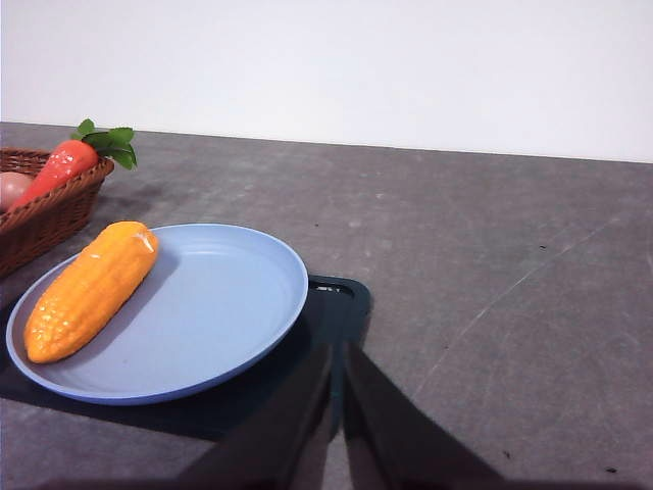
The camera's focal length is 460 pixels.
With the gripper opened to 10 cm, will the corn fit between the fingers?

yes

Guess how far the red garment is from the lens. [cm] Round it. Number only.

not in view

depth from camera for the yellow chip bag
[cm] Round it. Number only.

no yellow chip bag in this image

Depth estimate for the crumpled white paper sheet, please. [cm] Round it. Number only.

can't see any crumpled white paper sheet

